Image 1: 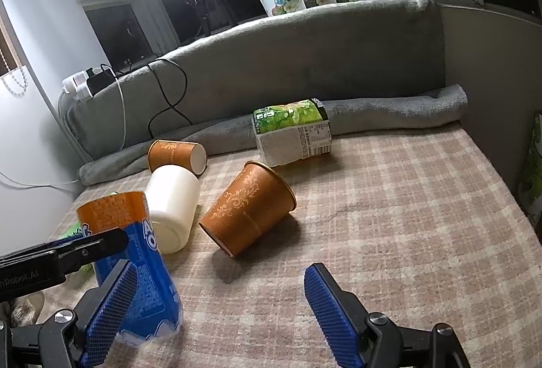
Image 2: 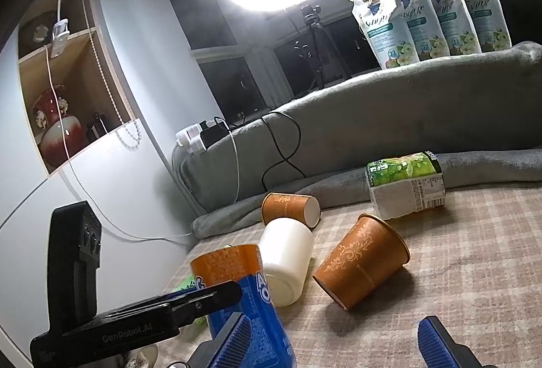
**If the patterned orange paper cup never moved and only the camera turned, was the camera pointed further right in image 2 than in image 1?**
No.

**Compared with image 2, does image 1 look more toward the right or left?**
Right.

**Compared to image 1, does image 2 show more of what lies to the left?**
Yes.

